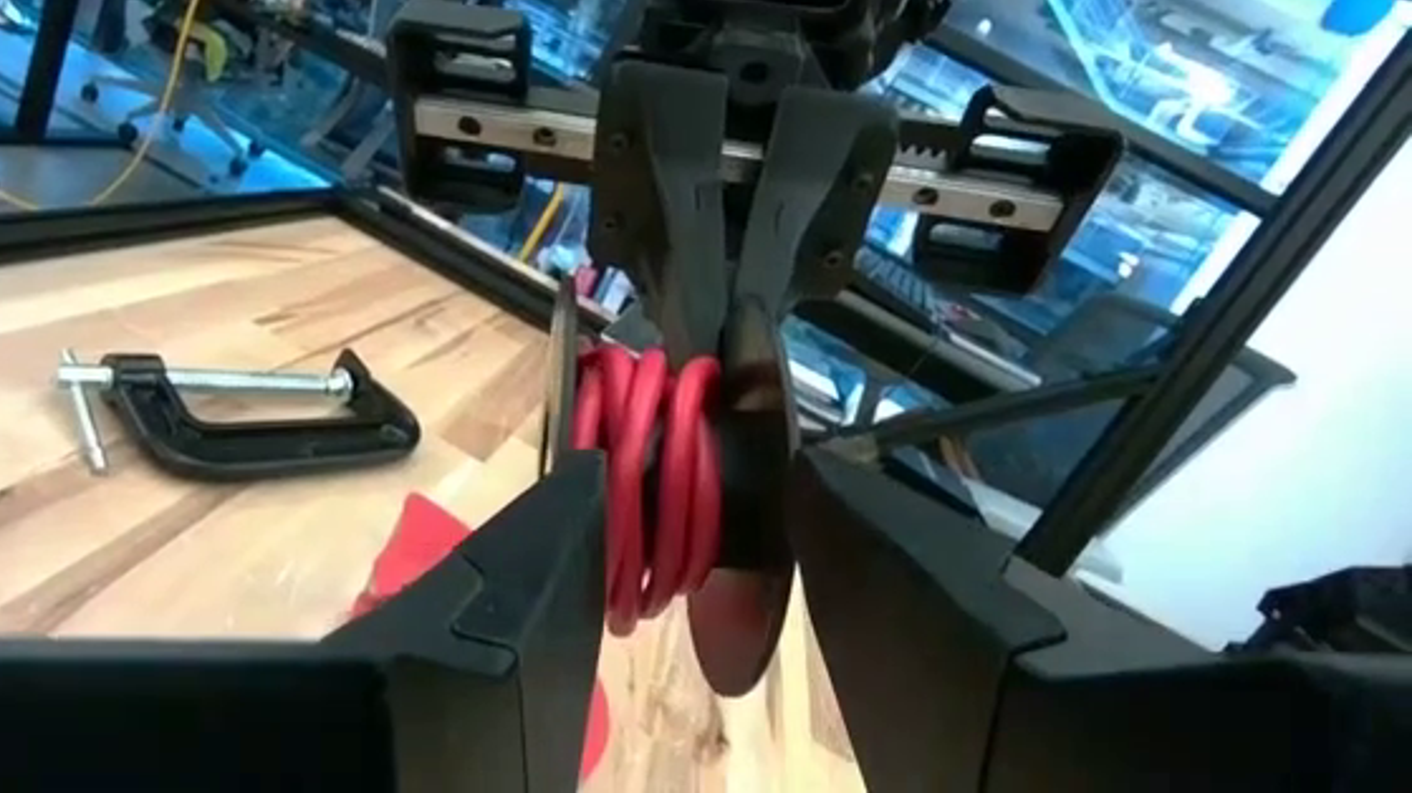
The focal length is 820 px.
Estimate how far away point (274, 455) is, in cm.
38.6
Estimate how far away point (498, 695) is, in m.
0.053
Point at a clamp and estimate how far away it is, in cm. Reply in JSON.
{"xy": [203, 450], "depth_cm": 36.5}
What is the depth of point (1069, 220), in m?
0.209
